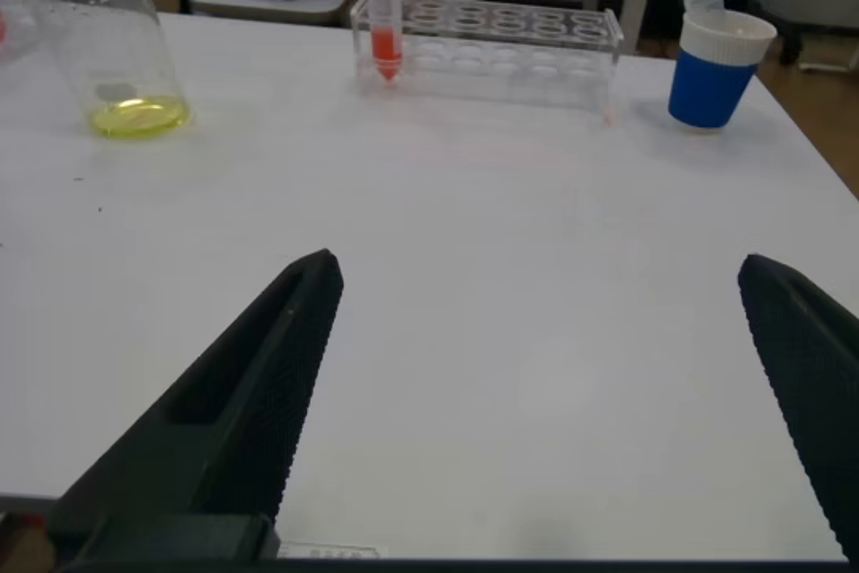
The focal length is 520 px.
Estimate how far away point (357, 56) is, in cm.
48.1
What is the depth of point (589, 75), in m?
0.496
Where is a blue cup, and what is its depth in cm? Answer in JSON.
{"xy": [726, 38], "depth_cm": 41.8}
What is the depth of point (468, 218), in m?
0.367
